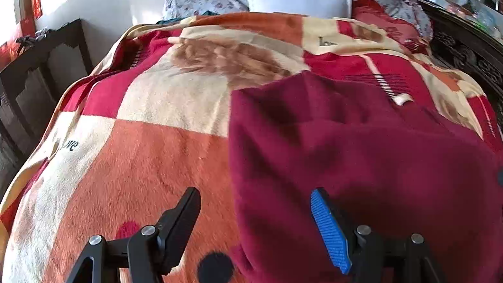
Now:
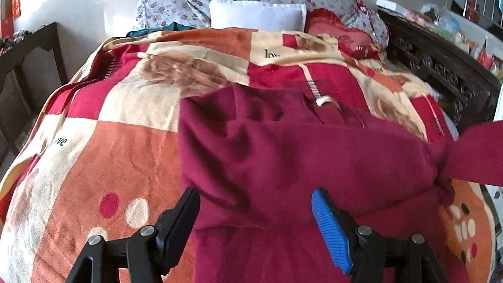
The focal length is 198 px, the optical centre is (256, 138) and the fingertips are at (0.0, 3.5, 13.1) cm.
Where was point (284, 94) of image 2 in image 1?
[364, 90]
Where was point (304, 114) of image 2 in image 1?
[391, 115]
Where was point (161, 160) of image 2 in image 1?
[203, 177]
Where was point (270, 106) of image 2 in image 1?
[354, 104]
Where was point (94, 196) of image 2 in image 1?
[108, 223]
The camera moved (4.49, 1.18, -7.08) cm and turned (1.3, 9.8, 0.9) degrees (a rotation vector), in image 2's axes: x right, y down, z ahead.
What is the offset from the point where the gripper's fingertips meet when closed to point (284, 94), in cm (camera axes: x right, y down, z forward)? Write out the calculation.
Same point in image 1: (364, 90)
Lens distortion: too large to triangulate
Depth by eye ≈ 29.6 cm
Right of the camera ≈ 4.4 cm
Down from the camera ≈ -6.6 cm
Offset = (right, down, depth) − fingertips = (4.4, -6.6, 29.6) − (0.0, 3.5, 13.1) = (4.4, -10.1, 16.5) cm
Between the fingers? no
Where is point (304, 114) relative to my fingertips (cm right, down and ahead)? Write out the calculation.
Same point in image 1: (391, 115)
Lens distortion: too large to triangulate
Depth by eye ≈ 26.9 cm
Right of the camera ≈ 6.7 cm
Down from the camera ≈ -3.3 cm
Offset = (right, down, depth) − fingertips = (6.7, -3.3, 26.9) − (0.0, 3.5, 13.1) = (6.7, -6.8, 13.8) cm
Between the fingers? no
